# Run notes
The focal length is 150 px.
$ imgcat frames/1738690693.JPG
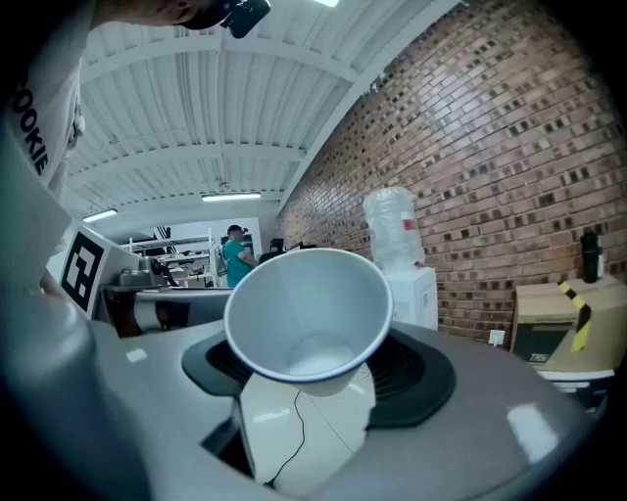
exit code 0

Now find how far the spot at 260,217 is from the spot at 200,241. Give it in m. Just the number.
1.57
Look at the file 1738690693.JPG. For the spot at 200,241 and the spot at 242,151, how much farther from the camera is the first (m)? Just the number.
0.88
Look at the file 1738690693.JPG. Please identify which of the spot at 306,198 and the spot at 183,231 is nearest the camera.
spot at 306,198
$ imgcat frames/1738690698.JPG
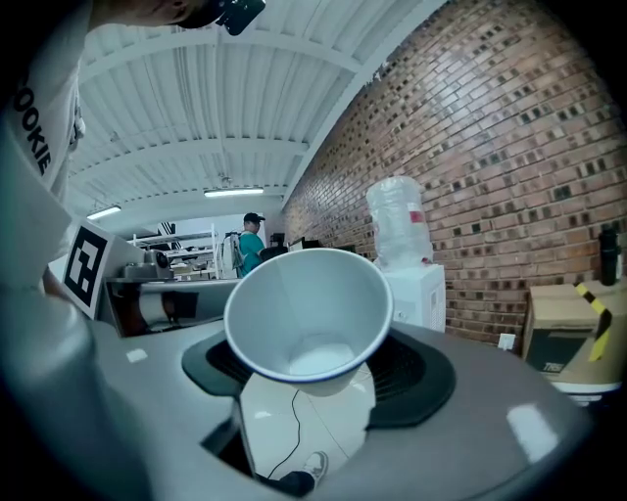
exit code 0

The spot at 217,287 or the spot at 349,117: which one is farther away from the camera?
spot at 349,117
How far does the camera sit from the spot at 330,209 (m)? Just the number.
1.73
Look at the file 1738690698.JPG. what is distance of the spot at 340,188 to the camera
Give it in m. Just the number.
1.50
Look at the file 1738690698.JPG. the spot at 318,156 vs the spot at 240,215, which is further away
spot at 240,215
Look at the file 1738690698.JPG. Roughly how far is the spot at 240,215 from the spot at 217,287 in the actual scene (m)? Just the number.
4.05
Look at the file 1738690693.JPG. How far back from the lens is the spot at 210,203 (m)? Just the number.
3.10
